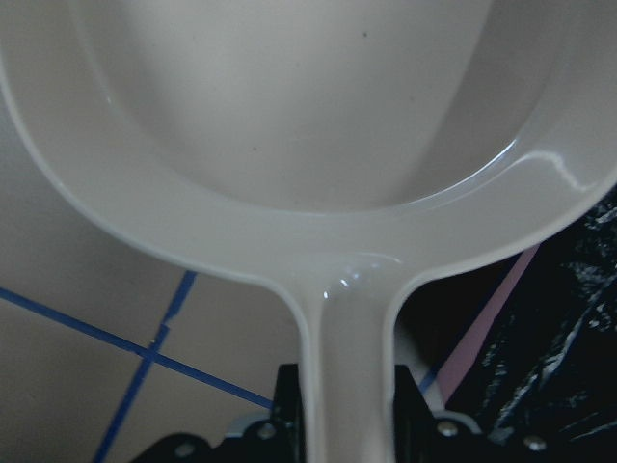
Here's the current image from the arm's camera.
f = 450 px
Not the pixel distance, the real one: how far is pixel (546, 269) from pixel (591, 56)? 0.175 metres.
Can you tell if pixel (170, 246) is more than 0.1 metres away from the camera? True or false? True.
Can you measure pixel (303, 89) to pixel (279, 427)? 0.136 metres.
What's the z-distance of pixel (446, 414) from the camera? 0.121 metres.
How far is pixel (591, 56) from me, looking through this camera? 0.167 metres.
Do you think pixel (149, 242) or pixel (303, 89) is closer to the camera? Pixel (149, 242).
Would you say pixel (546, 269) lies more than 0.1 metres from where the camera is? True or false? True.
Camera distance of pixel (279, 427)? 0.114 metres.
